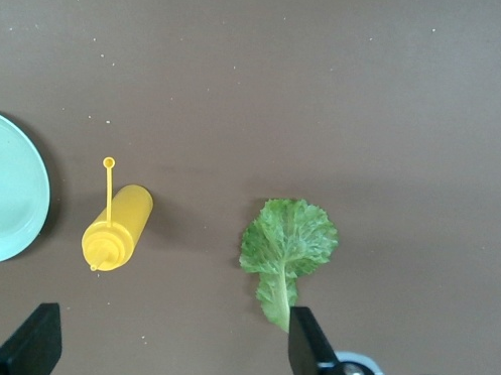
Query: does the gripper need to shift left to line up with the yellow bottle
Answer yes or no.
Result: yes
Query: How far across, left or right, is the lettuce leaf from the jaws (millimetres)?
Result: right 123 millimeters
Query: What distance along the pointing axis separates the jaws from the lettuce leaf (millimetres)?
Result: 311 millimeters
